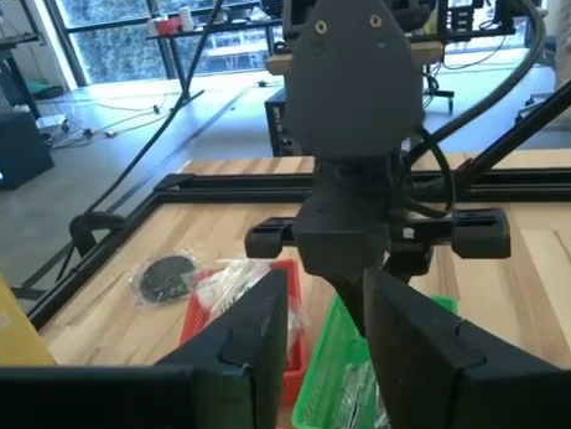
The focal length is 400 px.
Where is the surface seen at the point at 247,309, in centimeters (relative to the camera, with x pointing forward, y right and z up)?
(7.8, -0.7, -1.8)

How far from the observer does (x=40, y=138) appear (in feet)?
11.227

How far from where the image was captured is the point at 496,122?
9.287 ft

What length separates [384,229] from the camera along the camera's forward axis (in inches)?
8.21

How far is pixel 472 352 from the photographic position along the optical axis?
2.42 inches

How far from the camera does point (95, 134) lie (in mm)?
4082

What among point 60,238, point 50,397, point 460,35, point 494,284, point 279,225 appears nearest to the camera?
point 50,397

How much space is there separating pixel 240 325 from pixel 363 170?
0.186m

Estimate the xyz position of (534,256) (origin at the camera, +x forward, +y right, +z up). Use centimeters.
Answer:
(47.8, 30.3, -5.0)

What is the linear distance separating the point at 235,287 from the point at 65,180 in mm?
3318

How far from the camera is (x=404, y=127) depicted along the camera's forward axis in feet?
0.570

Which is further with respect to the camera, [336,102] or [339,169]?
[339,169]

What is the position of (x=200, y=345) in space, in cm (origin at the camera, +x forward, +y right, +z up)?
(6.4, -1.4, -2.1)

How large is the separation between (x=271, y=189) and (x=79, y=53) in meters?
5.325

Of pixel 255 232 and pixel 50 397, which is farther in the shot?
pixel 255 232

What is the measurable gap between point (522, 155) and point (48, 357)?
745 millimetres

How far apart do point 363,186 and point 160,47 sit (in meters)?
5.056

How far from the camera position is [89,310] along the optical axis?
51.4 cm

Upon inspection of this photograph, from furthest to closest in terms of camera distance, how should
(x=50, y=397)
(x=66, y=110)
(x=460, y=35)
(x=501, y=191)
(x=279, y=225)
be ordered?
1. (x=66, y=110)
2. (x=460, y=35)
3. (x=501, y=191)
4. (x=279, y=225)
5. (x=50, y=397)

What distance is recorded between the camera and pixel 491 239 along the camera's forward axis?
0.763 feet

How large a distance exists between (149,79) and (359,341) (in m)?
5.177

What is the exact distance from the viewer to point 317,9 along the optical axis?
0.564 ft

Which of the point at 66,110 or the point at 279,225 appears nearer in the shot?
the point at 279,225
